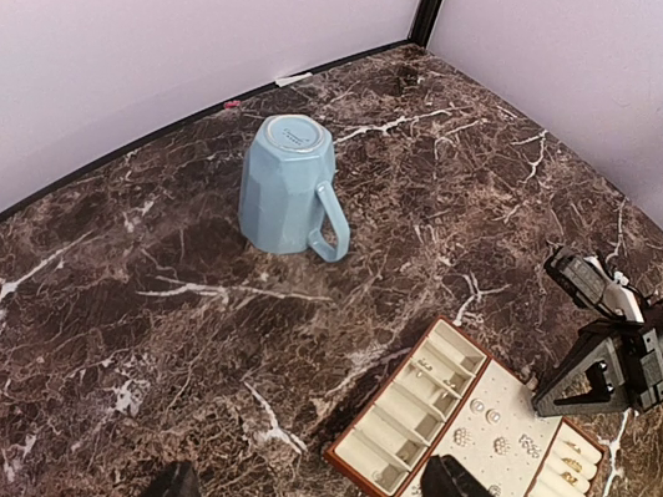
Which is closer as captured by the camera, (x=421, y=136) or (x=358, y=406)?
(x=358, y=406)

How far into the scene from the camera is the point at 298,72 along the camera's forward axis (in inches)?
24.43

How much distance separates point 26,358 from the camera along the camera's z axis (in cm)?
28.3

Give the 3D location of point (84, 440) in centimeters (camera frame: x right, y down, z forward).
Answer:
(-18.3, 14.4, 26.0)

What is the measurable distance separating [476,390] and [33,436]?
0.355m

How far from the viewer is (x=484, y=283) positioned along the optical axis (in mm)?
421

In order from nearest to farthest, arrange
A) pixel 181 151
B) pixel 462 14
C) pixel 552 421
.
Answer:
1. pixel 552 421
2. pixel 181 151
3. pixel 462 14

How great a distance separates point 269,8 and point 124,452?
0.518m

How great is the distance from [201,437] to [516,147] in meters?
0.558

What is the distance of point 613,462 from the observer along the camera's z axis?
0.321 m

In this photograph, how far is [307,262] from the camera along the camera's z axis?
39.6cm

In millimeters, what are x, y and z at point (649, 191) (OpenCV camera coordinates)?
(567, -102, 612)

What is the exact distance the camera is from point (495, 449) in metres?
0.295

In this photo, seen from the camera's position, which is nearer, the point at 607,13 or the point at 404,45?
the point at 607,13

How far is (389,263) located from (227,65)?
32.7 cm

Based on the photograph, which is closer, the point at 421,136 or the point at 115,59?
the point at 115,59

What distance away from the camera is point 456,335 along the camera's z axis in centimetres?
35.0

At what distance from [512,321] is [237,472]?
0.291 m

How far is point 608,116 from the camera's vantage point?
0.611 meters

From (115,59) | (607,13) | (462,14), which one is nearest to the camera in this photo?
(115,59)

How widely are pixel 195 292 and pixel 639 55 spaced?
0.724 m

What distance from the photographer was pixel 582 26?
564 mm

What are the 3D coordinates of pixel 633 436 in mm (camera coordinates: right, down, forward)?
(319, 192, 340)
